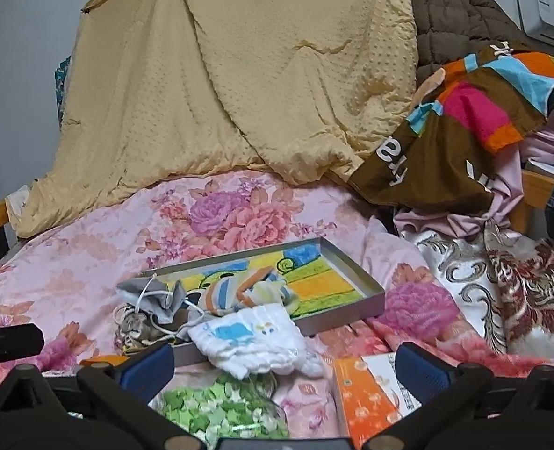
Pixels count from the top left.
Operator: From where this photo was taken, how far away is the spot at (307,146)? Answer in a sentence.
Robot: The spot at (307,146) sits about 30.3 in away.
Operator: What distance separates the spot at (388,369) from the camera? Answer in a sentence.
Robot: It's roughly 12.2 in from the lens.
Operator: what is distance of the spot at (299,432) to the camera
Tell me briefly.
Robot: 11.4 in.
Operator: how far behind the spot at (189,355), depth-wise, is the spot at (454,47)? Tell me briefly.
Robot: About 11.4 in.
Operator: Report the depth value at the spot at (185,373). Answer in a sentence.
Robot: Its depth is about 12.4 in.
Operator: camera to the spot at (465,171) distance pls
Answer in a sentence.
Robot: It's about 21.1 in away.
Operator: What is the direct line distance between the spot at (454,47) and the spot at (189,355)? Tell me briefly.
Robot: 33.6 in
